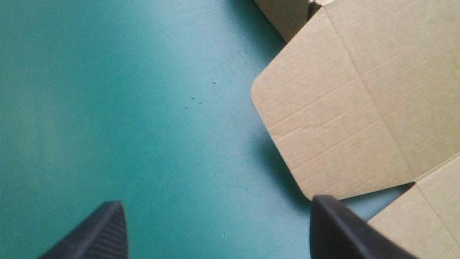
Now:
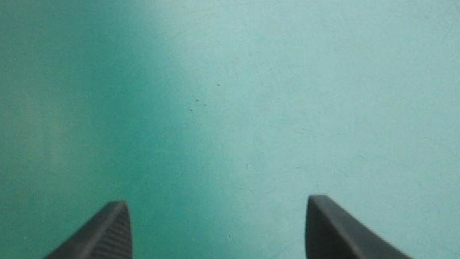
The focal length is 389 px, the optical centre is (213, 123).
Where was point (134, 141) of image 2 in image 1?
[130, 139]
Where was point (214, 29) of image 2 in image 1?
[211, 27]
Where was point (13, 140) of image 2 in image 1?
[8, 137]
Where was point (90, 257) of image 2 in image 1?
on the gripper
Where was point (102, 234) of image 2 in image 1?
on the gripper
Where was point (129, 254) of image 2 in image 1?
on the gripper
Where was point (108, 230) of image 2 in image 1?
on the gripper
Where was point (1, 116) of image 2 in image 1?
out of view
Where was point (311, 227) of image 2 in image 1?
on the gripper
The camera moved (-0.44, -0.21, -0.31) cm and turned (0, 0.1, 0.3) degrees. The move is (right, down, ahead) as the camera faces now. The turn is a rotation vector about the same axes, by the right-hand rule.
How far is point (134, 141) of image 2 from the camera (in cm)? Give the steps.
In image 1: (130, 139)
Lens distortion: small
With the camera's turn undone = (130, 139) rotated by (0, -0.1, -0.3) degrees = (129, 139)
Disparity in x = 129 - 134 = -5 px, too small to triangulate
Estimated depth ≈ 40.3 cm
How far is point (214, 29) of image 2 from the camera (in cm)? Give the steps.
In image 1: (211, 27)
Lens distortion: small
With the camera's turn undone = (211, 27) rotated by (0, -0.1, -0.3) degrees = (210, 27)
Disparity in x = 210 - 214 = -4 px, too small to triangulate
Estimated depth ≈ 44.1 cm
